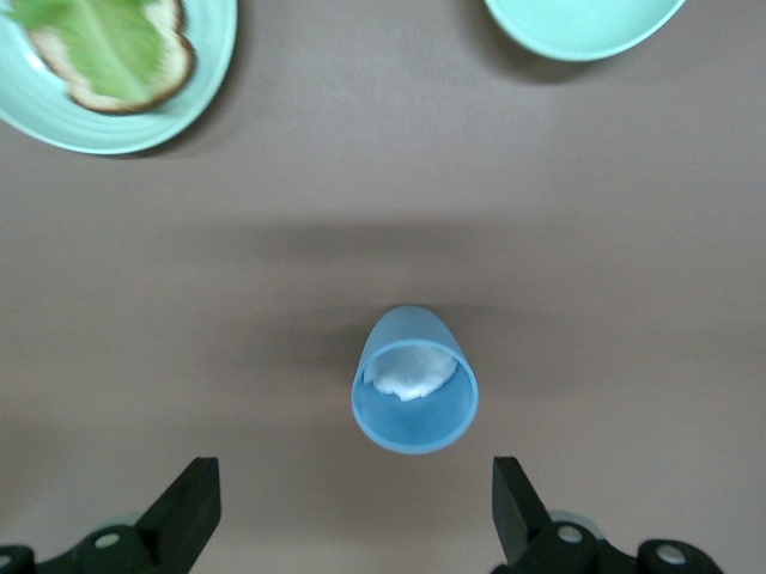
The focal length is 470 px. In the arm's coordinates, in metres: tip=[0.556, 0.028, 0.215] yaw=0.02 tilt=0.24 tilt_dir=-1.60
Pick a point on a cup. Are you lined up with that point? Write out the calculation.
Cup: pixel (426, 423)
Going straight down, the gripper lands at: (376, 282)
Offset right in the image ≈ 0.036 m
Offset up in the image ≈ -0.082 m
Image right, in the arm's axes = (cos(yaw), sin(yaw)) = (cos(0.02), sin(0.02)) = (1.000, 0.020)
Image up, in the arm's axes = (-sin(yaw), cos(yaw)) = (-0.020, 1.000)
Move = offset right × image right + offset up × image up = 0.036 × (1.000, 0.020) + (-0.082) × (-0.020, 1.000) = (0.038, -0.081) m
New position = tip + move = (0.556, 0.028) + (0.038, -0.081) = (0.594, -0.053) m
Length of the move = √(0.038² + (-0.081)²) = 0.089 m
Lined up (within 0.02 m)? 0.089 ≥ 0.02, so no
